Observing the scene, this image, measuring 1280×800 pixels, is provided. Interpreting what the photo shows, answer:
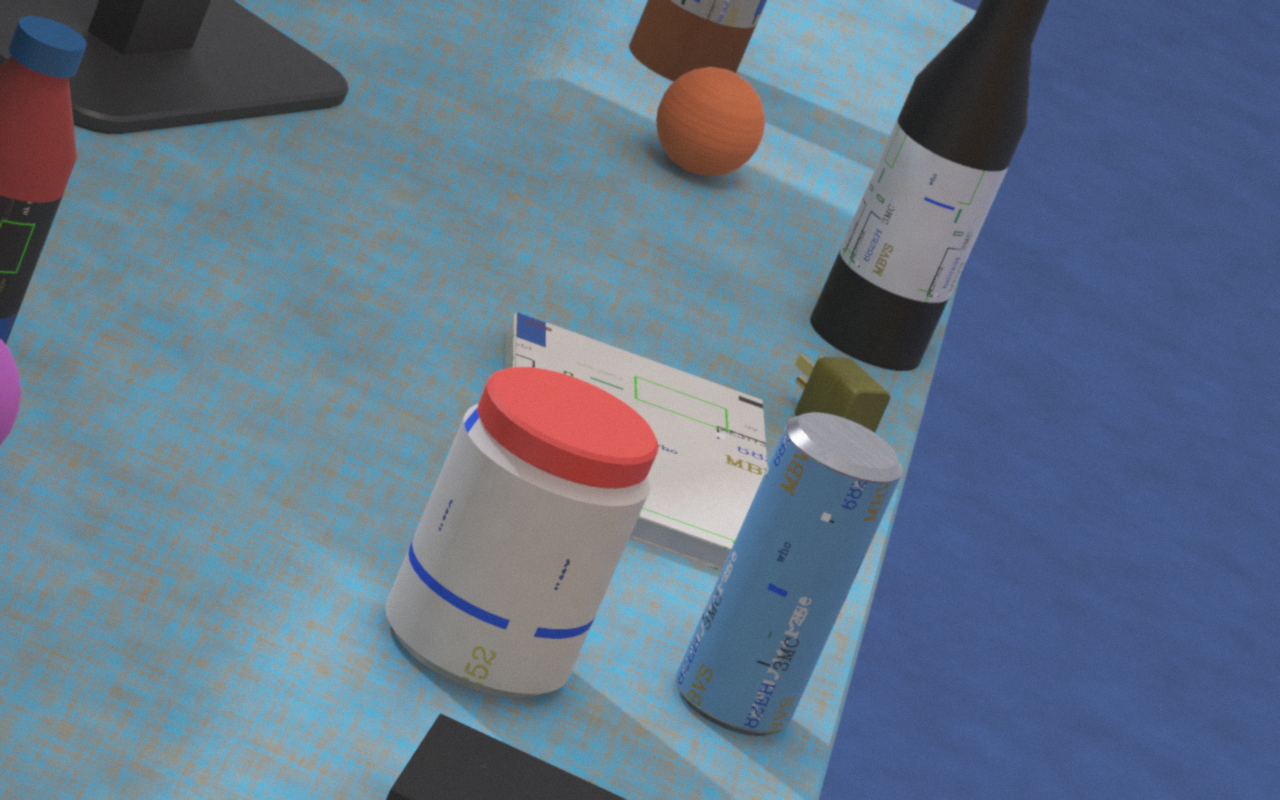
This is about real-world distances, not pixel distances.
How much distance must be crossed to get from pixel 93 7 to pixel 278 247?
0.740ft

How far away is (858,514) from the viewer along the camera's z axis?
98.99 inches

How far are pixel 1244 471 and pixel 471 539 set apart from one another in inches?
121.83

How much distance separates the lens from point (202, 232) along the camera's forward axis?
2821 mm

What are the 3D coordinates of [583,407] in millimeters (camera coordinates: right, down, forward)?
(-23, 3, 2492)

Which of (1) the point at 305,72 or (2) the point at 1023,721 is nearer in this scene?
(1) the point at 305,72

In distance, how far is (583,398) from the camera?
2.500 metres

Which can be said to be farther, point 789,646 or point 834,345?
point 834,345

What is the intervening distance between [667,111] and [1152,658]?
1979 mm

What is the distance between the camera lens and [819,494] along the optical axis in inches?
98.76

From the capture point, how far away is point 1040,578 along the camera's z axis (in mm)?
5087

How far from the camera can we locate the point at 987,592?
501.6cm

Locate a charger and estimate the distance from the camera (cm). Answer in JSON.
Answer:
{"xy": [840, 391], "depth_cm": 287.2}

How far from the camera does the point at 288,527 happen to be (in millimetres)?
2567

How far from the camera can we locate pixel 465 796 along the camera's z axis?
2324 millimetres

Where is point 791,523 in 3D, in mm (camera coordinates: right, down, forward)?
(63, 52, 2516)

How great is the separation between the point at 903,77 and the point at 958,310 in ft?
7.139

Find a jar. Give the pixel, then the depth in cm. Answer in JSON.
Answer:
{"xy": [523, 533], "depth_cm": 246.1}

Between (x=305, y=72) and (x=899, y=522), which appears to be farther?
(x=899, y=522)
